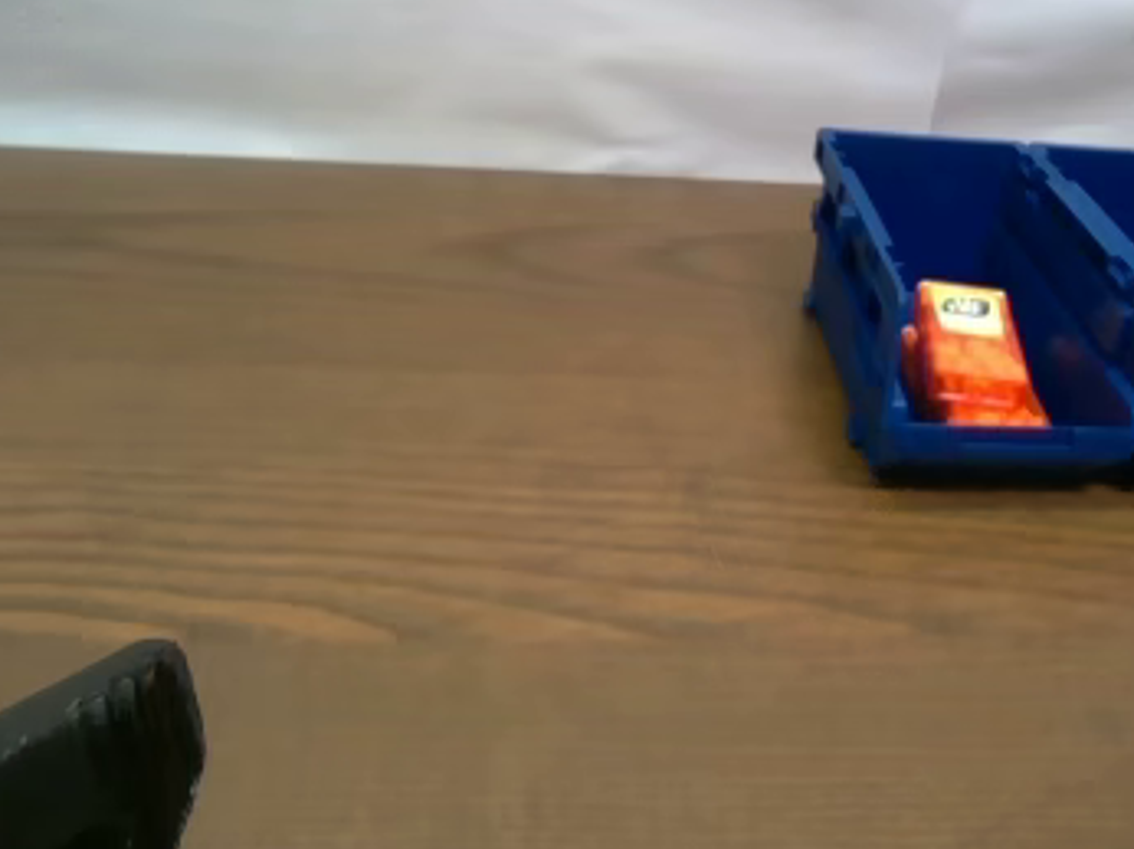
the orange pack depth value	0.396 m.
the orange pack physical width	0.043 m.
